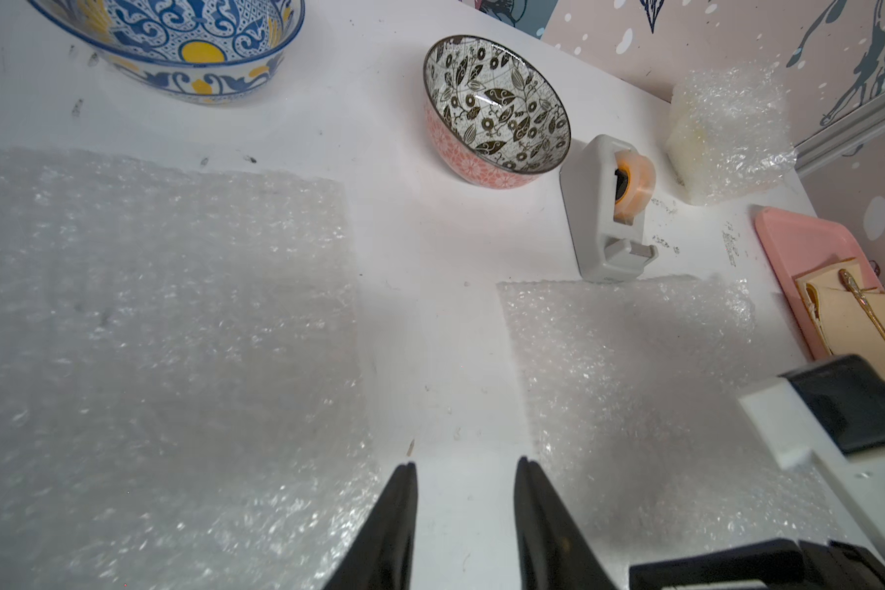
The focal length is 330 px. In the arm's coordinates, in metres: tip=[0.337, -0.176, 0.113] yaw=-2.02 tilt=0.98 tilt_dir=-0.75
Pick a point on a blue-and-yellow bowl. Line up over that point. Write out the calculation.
Blue-and-yellow bowl: at (189, 46)
Going straight down, the gripper lands at: (391, 468)
Gap right in the picture ≈ -0.152 m
Gap up in the picture ≈ 0.223 m
Picture right, in the arm's axes = (cos(yaw), sin(yaw)) = (cos(-2.02), sin(-2.02)) = (-0.434, -0.901)
Picture up, in the arm's axes = (-sin(yaw), cos(yaw)) = (0.901, -0.434)
Move = gap right × picture right + gap up × picture up = -0.152 × (-0.434, -0.901) + 0.223 × (0.901, -0.434) = (0.267, 0.040) m
Target = tip + move = (0.337, -0.176) + (0.267, 0.040) = (0.604, -0.136) m
Distance to move = √(0.267² + 0.040²) = 0.270 m
Already lined up (within 0.02 m)? 0.270 ≥ 0.02, so no
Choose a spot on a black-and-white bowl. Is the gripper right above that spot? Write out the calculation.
Black-and-white bowl: at (498, 110)
Going straight down, the gripper lands at: (391, 468)
Gap right in the picture ≈ 0.060 m
Gap up in the picture ≈ 0.256 m
Picture right, in the arm's axes = (cos(yaw), sin(yaw)) = (cos(-2.02), sin(-2.02)) = (-0.434, -0.901)
Picture up, in the arm's axes = (-sin(yaw), cos(yaw)) = (0.901, -0.434)
Move = gap right × picture right + gap up × picture up = 0.060 × (-0.434, -0.901) + 0.256 × (0.901, -0.434) = (0.205, -0.165) m
Target = tip + move = (0.337, -0.176) + (0.205, -0.165) = (0.542, -0.341) m
Distance to move = √(0.205² + (-0.165)²) = 0.263 m
Lined up (within 0.02 m)? 0.263 ≥ 0.02, so no
